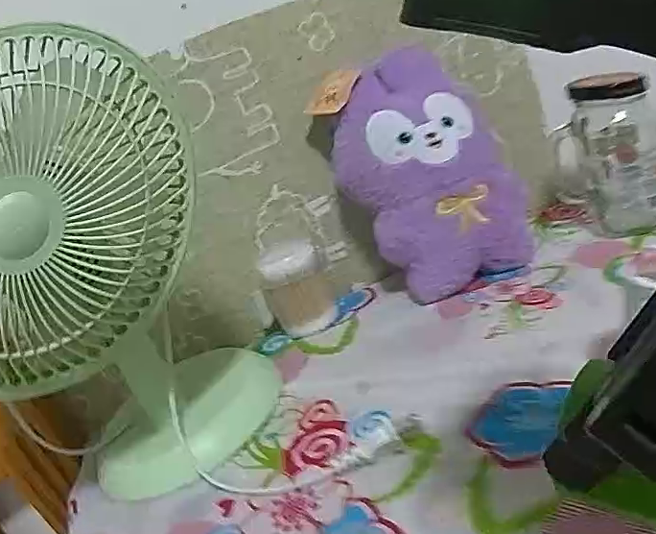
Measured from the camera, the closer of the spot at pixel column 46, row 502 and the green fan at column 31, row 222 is the green fan at column 31, row 222.
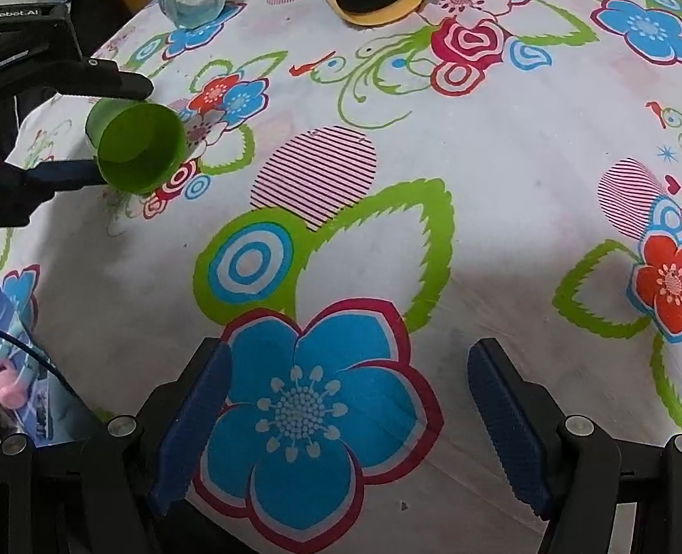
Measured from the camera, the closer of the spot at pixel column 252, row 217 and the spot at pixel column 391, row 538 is the spot at pixel column 391, row 538.
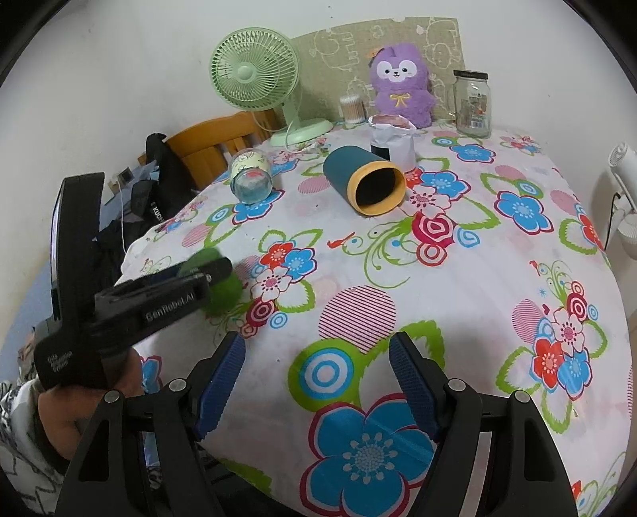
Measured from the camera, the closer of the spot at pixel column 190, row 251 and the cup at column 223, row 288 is the cup at column 223, row 288.
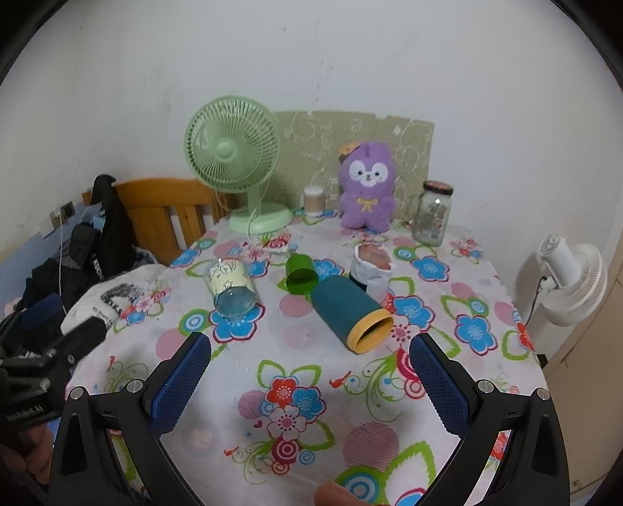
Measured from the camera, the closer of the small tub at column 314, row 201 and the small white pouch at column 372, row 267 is the small white pouch.
